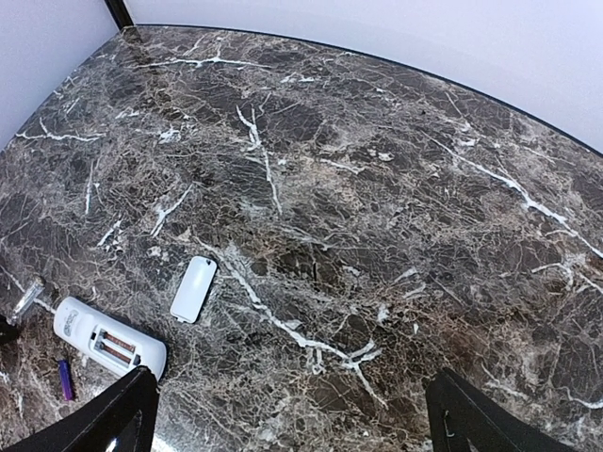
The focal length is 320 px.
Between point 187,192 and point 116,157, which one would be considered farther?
point 116,157

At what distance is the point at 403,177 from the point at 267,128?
0.164 metres

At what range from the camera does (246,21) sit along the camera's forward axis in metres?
0.490

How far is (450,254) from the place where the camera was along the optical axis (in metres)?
0.272

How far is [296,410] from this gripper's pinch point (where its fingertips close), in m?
0.163

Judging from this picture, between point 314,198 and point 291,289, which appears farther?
point 314,198

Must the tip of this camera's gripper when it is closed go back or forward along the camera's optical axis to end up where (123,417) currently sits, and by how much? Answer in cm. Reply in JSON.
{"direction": "back", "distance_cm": 2.3}

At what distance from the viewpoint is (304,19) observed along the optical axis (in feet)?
1.442

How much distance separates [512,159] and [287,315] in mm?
305

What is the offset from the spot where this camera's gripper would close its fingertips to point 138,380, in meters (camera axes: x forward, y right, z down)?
(-0.011, -0.047, -0.005)

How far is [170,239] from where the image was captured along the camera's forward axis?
0.309 metres

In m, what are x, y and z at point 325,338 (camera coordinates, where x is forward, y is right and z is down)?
(0.252, 0.027, 0.091)

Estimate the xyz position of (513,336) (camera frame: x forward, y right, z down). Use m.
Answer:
(0.229, 0.196, 0.097)

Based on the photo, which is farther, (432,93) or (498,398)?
(432,93)

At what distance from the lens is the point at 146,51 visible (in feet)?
1.634

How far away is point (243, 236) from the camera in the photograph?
30.1cm

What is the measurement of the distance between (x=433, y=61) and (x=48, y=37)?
743 millimetres

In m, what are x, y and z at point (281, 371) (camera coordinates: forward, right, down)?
(0.243, -0.009, 0.117)

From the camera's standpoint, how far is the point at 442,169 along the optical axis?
313 millimetres

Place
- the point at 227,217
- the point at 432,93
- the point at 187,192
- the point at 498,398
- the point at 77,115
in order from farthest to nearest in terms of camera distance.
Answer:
the point at 77,115, the point at 432,93, the point at 187,192, the point at 227,217, the point at 498,398

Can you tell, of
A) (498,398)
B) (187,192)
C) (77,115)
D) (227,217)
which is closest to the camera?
(498,398)

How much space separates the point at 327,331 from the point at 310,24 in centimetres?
44.9

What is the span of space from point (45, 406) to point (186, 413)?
17.5 centimetres

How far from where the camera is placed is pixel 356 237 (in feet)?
0.950

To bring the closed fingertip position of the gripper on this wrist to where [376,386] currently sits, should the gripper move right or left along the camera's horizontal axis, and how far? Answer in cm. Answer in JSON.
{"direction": "right", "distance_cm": 6.6}

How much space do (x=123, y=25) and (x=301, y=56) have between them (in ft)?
1.706

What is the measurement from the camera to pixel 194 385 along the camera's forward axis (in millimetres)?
243
